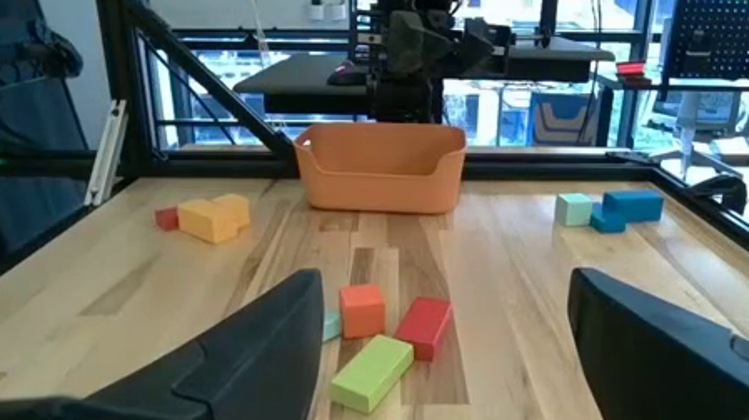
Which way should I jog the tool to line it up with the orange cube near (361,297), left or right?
left
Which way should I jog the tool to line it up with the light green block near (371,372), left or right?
left
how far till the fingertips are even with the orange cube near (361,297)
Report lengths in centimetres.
25.9 centimetres
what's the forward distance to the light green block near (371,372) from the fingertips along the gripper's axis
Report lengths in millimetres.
190 millimetres
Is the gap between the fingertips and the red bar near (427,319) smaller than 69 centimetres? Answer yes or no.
yes
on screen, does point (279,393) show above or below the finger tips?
below
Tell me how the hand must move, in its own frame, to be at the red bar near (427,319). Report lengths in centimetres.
0.8 centimetres right, 17.2 centimetres down, 25.3 centimetres forward
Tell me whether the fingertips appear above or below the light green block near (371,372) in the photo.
above
